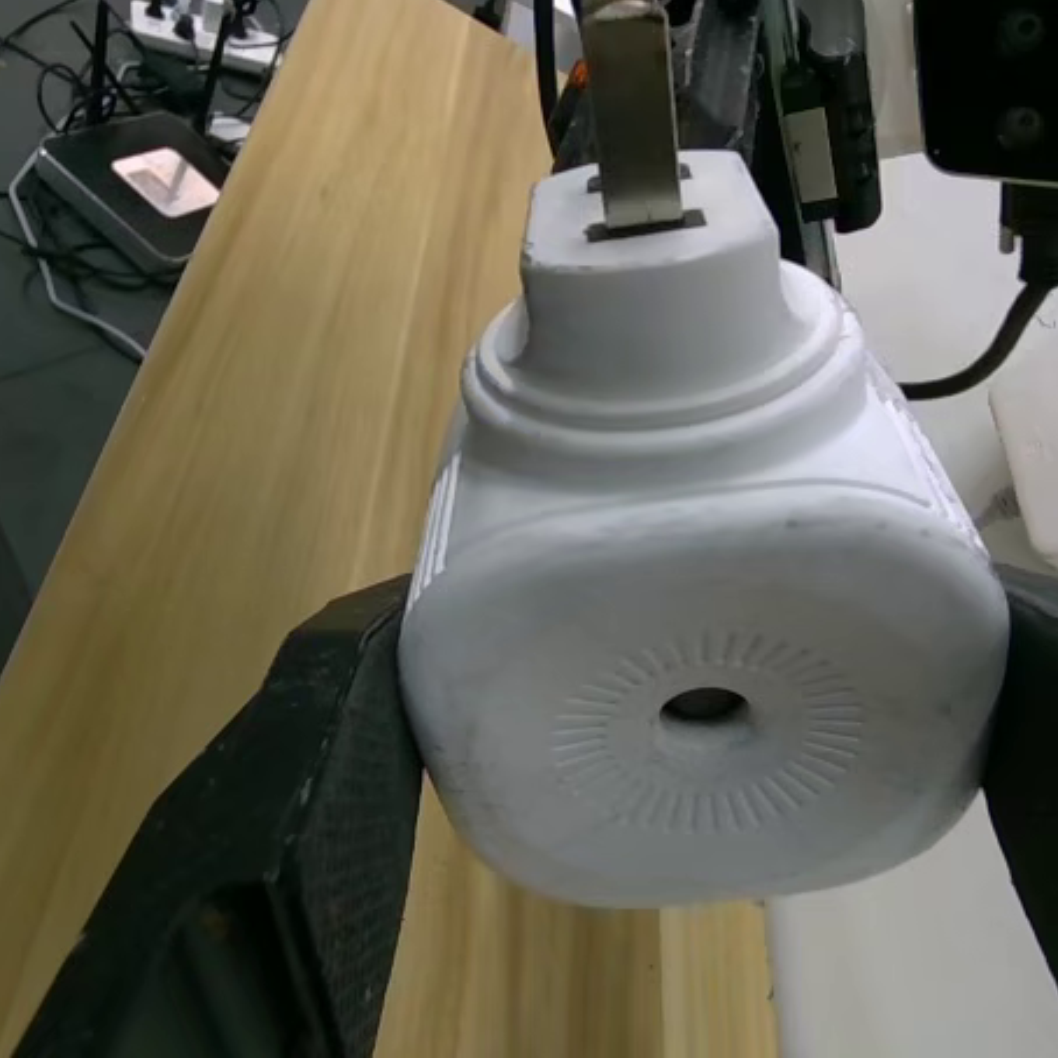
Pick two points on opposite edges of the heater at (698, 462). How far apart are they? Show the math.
Physical size: about 4.6 cm
Opposite edges: (462, 406), (972, 527)
Size in pixels = sqrt((972 - 462)^2 + (527 - 406)^2) = 524 px
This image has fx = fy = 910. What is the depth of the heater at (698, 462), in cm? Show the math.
Distance from the camera = focal length * physical size / size in pixels = 910 * 4.6 / 524 = 8.0 cm
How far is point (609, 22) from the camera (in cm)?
7.0
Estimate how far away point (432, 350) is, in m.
0.439
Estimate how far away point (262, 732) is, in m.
0.068
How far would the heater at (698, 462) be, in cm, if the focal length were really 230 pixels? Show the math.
Distance from the camera = focal length * physical size / size in pixels = 230 * 4.6 / 524 = 2.0 cm
